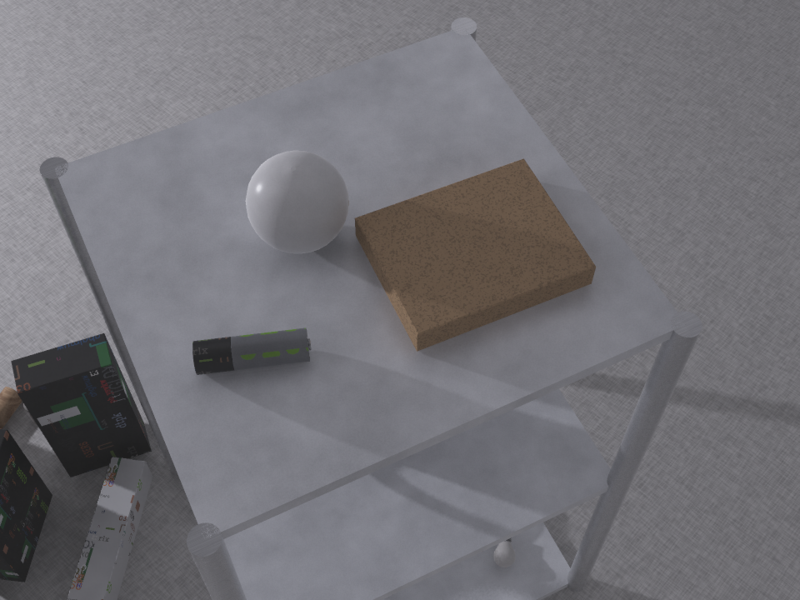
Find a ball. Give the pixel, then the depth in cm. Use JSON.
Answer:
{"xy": [297, 202], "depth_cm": 66.0}

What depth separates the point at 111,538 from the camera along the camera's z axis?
109.0 centimetres

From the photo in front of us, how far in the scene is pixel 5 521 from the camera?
3.420 ft

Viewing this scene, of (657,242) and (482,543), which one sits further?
(657,242)

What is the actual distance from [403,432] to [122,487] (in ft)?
1.891

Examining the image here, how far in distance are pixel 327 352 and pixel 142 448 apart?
1.886ft

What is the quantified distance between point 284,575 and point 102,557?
317 millimetres

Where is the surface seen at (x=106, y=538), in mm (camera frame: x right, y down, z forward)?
(-300, 244, 1090)

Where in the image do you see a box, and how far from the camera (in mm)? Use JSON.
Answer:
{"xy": [82, 404], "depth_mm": 1062}

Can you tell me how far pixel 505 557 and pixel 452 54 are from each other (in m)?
0.532

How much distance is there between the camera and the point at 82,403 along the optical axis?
1061 mm

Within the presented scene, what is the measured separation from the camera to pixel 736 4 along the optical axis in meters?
1.587

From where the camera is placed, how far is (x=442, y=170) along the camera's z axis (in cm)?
75.1

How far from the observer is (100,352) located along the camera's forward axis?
1.031 m

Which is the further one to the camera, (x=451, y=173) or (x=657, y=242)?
(x=657, y=242)

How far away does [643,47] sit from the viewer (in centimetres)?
153.7

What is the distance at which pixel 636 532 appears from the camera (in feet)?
3.736

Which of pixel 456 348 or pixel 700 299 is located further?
pixel 700 299

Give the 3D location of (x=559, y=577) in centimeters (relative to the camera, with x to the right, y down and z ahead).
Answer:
(16.5, 28.6, 110.0)
